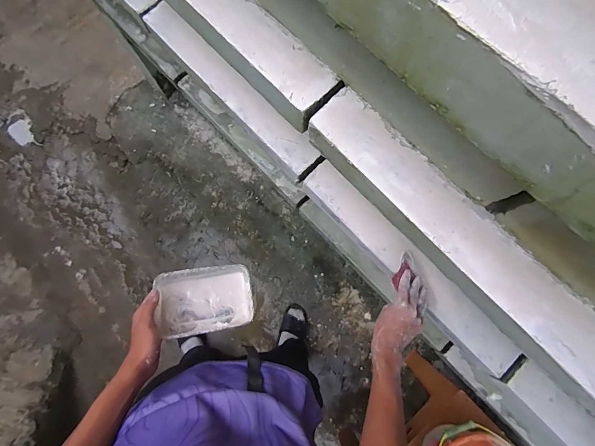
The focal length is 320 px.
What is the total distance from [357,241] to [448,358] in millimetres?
508

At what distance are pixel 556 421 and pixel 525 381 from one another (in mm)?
93

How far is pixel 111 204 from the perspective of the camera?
5.094 feet

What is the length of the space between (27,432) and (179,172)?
1156mm

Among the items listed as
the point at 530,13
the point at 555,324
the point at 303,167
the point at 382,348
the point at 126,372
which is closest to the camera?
the point at 530,13

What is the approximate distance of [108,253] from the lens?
4.845ft

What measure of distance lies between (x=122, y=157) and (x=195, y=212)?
481mm

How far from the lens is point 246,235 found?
1530mm

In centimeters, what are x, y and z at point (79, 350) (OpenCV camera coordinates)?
(-94.5, 55.4, 139.5)

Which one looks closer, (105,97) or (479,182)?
(479,182)

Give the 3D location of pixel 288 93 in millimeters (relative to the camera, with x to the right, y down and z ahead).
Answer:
(-13, -197, 491)

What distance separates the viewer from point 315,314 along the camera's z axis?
1.45 m

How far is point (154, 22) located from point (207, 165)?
80.0 centimetres

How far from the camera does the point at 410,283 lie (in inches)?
24.91

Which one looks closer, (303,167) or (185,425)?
(185,425)

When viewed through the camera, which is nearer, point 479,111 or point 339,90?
point 479,111

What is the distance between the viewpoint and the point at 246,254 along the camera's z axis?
1514mm

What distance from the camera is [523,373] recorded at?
67.1 centimetres

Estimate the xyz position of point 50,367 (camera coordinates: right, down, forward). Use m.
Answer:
(-0.985, 0.576, 1.280)

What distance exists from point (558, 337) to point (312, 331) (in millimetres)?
1093

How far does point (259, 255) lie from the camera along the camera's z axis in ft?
4.96

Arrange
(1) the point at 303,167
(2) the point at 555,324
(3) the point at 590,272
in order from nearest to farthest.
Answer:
(3) the point at 590,272, (2) the point at 555,324, (1) the point at 303,167

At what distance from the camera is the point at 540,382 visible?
666 mm
